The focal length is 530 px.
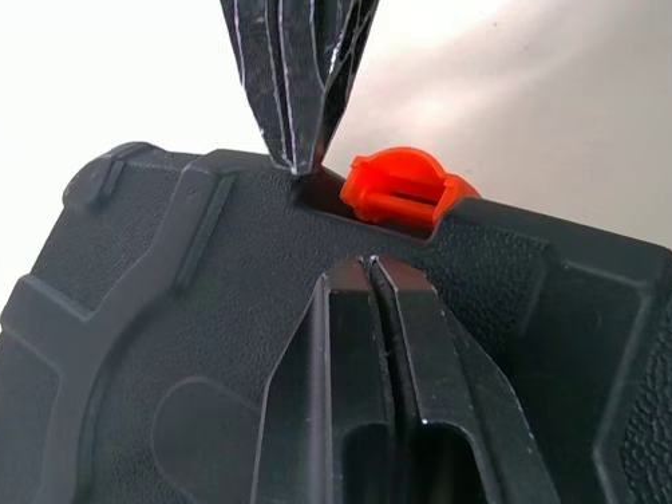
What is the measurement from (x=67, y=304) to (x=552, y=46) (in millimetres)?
171

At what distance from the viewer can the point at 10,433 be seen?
156 mm

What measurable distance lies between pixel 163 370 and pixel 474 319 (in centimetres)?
7.6

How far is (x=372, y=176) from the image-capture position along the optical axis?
0.389 ft

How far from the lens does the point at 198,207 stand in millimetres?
139

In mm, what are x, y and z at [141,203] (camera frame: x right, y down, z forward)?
(-59, -15, 159)

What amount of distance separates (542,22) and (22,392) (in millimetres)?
202

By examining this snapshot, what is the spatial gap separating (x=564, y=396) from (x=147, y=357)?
0.318 ft

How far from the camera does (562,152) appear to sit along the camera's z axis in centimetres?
15.5

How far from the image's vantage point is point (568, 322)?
0.300 feet

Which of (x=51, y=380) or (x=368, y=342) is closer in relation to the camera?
(x=368, y=342)

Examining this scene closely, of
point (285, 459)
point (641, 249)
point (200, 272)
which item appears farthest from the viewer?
point (200, 272)

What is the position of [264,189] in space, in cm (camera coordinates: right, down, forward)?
(-1.8, -1.6, 13.2)

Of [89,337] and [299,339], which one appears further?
[89,337]

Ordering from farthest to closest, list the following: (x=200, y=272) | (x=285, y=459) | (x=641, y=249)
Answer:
(x=200, y=272) → (x=641, y=249) → (x=285, y=459)

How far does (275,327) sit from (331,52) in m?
0.059

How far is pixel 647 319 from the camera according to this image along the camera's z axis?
8.7 centimetres

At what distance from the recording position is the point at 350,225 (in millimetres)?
117

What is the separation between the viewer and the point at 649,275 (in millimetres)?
88

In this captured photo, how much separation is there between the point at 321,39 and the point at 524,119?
0.091 m

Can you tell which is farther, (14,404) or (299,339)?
(14,404)

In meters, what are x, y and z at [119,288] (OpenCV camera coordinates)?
(-0.060, 0.010, 0.146)

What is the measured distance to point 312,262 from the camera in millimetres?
119
